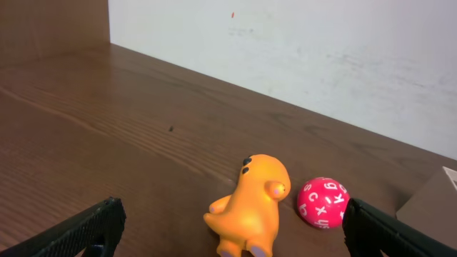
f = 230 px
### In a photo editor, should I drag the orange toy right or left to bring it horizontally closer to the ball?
right

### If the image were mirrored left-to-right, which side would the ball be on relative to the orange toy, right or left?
left

